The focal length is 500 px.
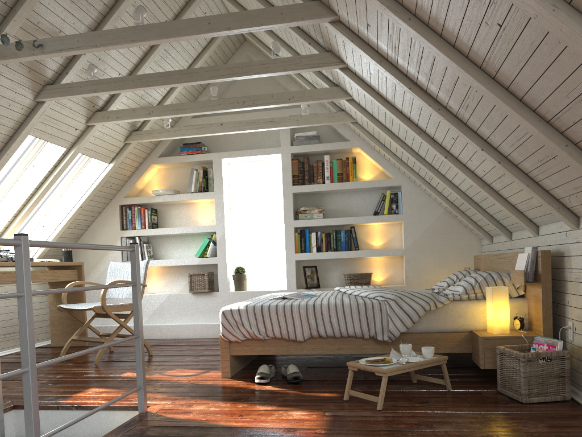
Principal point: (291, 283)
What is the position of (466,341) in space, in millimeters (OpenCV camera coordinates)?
(1013, 331, 2879)

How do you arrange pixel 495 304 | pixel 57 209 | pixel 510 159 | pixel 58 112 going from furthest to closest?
pixel 57 209, pixel 58 112, pixel 495 304, pixel 510 159

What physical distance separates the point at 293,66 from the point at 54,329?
134 inches

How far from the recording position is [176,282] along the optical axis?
5311mm

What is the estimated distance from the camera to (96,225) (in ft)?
17.1

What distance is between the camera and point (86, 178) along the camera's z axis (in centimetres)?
469

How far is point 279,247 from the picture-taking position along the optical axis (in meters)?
5.20

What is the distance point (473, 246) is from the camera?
4573 millimetres

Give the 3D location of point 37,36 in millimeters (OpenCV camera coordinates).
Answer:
(-1539, -1499, 3031)

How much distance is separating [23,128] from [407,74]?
104 inches

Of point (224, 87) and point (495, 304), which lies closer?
point (495, 304)

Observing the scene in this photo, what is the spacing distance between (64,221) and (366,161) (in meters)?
2.96

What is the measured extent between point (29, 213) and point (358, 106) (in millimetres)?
2841

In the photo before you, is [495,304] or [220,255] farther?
[220,255]

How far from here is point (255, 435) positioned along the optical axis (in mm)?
2041

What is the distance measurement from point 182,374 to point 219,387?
52 centimetres

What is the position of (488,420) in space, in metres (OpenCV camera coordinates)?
(0.83, 0.57, 2.09)

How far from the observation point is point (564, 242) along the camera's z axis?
8.19 feet

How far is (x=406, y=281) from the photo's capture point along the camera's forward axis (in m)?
4.69

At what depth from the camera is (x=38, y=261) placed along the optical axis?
4396 mm

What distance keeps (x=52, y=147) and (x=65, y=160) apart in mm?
138

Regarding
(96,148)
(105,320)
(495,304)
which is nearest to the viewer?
(495,304)

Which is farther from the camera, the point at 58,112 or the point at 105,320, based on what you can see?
the point at 105,320
